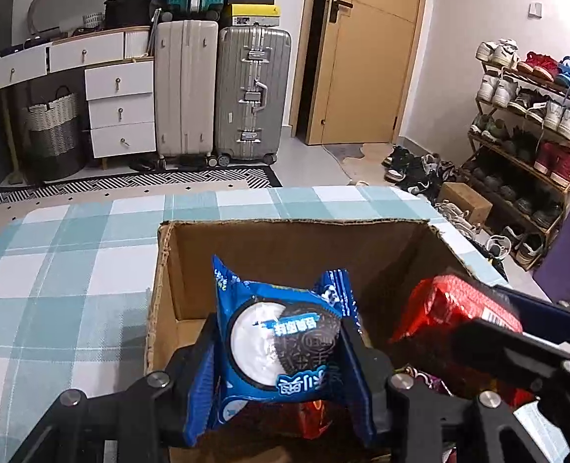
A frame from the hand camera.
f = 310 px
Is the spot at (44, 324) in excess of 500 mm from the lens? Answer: No
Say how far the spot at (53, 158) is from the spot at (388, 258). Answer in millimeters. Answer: 2110 mm
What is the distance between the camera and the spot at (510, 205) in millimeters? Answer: 1524 mm
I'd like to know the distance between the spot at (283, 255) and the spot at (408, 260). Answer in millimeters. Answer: 130 mm
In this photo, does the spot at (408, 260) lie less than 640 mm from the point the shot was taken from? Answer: Yes
